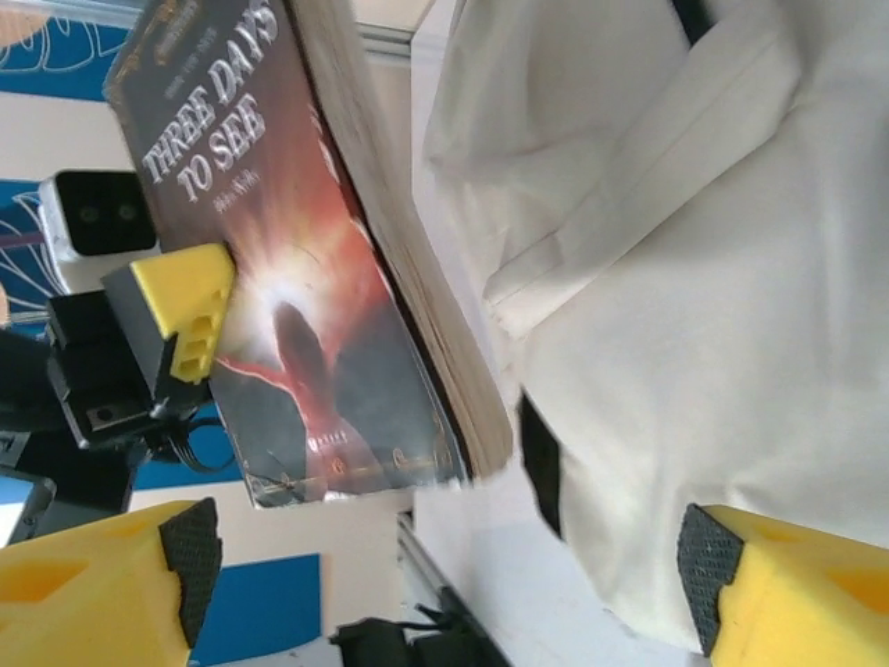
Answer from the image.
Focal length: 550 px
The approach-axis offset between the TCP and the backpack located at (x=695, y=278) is 13.0 centimeters.
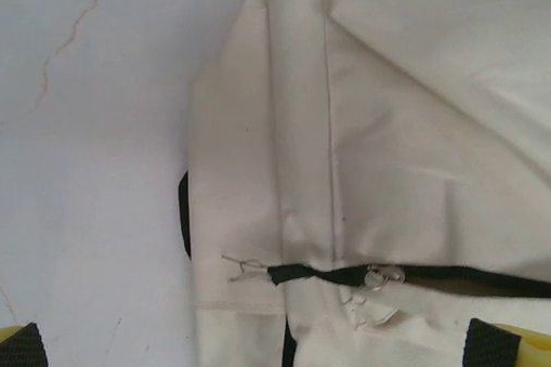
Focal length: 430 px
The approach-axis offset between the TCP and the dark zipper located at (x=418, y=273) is 8.6 centimeters.
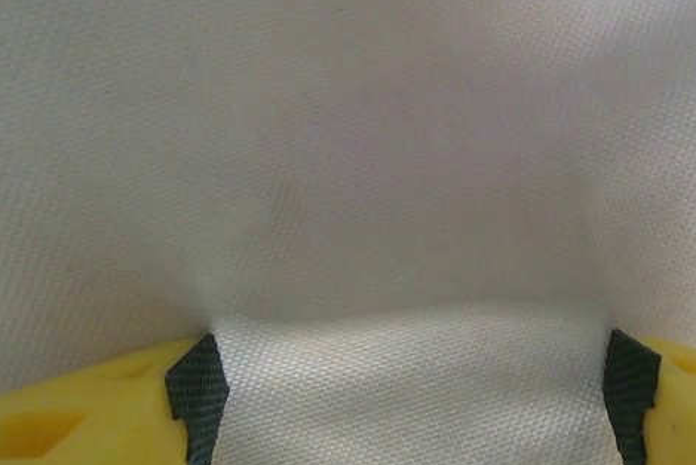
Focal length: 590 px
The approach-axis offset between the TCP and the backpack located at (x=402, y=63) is 1.6 centimeters.
